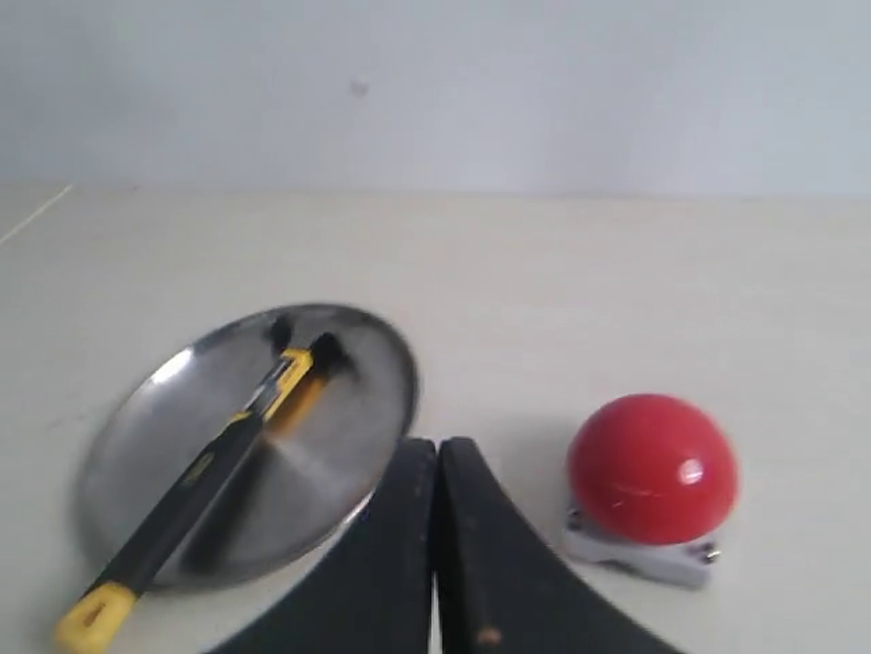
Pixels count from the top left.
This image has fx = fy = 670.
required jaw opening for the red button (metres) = 0.09
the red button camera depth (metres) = 0.35
